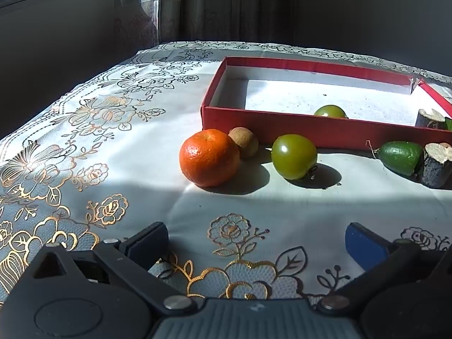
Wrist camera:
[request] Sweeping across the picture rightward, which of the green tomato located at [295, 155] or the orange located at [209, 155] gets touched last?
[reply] the green tomato
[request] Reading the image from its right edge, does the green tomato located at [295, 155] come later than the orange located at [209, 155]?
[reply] no
